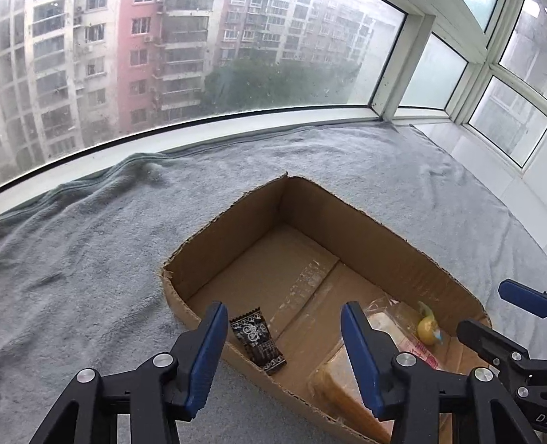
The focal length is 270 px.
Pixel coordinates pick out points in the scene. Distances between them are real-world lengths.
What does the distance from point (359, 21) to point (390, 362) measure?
0.584 m

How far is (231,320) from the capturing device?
0.671 feet

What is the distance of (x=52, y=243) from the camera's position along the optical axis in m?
0.224

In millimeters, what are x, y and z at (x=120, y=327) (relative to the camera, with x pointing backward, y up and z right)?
(-188, -85, -128)

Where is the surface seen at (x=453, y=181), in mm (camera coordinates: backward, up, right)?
(-516, 98, 402)

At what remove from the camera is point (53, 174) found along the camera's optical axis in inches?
10.50

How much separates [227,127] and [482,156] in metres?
0.934

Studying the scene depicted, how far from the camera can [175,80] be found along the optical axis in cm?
32.5

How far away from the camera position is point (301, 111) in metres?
0.512

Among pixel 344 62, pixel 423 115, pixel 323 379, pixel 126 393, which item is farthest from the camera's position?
pixel 423 115

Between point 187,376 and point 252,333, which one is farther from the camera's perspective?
point 252,333

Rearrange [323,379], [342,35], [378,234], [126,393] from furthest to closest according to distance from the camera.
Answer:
1. [342,35]
2. [378,234]
3. [323,379]
4. [126,393]

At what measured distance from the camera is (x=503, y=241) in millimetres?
406

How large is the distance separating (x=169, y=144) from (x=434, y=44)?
0.816 m

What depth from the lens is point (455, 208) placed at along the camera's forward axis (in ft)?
1.419

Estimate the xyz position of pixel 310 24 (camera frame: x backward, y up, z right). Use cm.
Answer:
(-37.6, 34.0, 5.8)

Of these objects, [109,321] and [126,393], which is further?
[109,321]

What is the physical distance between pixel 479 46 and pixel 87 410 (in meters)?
1.271

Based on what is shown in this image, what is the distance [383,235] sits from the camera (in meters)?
0.246

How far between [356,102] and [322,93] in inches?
5.23

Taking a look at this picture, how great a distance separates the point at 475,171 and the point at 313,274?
686 millimetres

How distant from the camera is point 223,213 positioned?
0.213 metres
